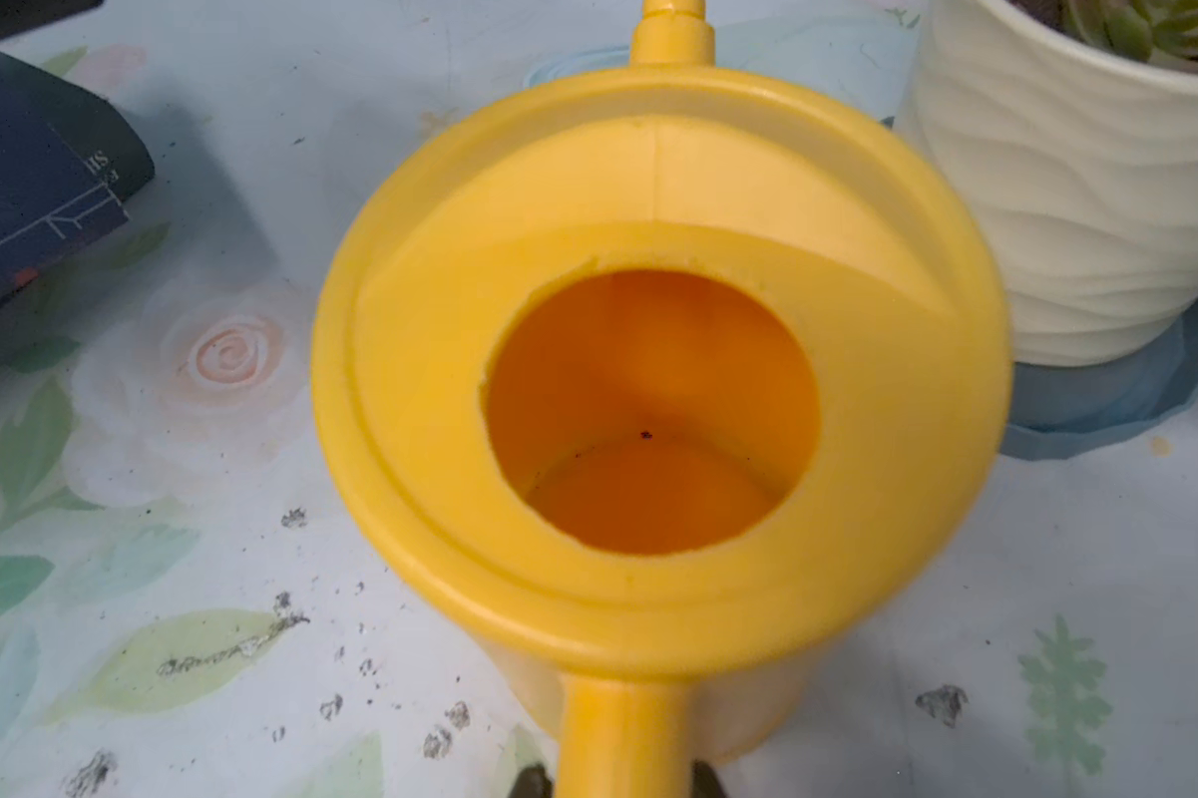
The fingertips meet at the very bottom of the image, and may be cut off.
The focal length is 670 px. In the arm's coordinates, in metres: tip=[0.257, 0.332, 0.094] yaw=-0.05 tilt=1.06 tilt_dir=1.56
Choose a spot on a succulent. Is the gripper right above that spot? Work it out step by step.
Succulent: at (1170, 5)
Where the gripper would land: (602, 792)
Gap right in the image ≈ 0.142 m
Gap up in the image ≈ 0.161 m
Image right, in the arm's axes = (cos(yaw), sin(yaw)) = (cos(-0.05), sin(-0.05)) = (0.999, -0.050)
Image up, in the arm's axes = (-sin(yaw), cos(yaw)) = (0.050, 0.999)
Move = gap right * image right + gap up * image up = 0.142 * (0.999, -0.050) + 0.161 * (0.050, 0.999) = (0.150, 0.154) m
Target = tip + move = (0.257, 0.332) + (0.150, 0.154) = (0.407, 0.486) m
Length of the move = sqrt(0.150^2 + 0.154^2) = 0.215 m
Lined up (within 0.02 m)? 0.215 >= 0.02, so no
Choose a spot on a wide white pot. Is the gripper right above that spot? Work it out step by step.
Wide white pot: at (1123, 172)
Where the gripper would land: (602, 792)
Gap right in the image ≈ 0.119 m
Gap up in the image ≈ 0.118 m
Image right, in the arm's axes = (cos(yaw), sin(yaw)) = (cos(-0.05), sin(-0.05)) = (0.999, -0.050)
Image up, in the arm's axes = (-sin(yaw), cos(yaw)) = (0.050, 0.999)
Move = gap right * image right + gap up * image up = 0.119 * (0.999, -0.050) + 0.118 * (0.050, 0.999) = (0.125, 0.112) m
Target = tip + move = (0.257, 0.332) + (0.125, 0.112) = (0.382, 0.444) m
Length of the move = sqrt(0.125^2 + 0.112^2) = 0.168 m
Lined up (within 0.02 m)? 0.168 >= 0.02, so no
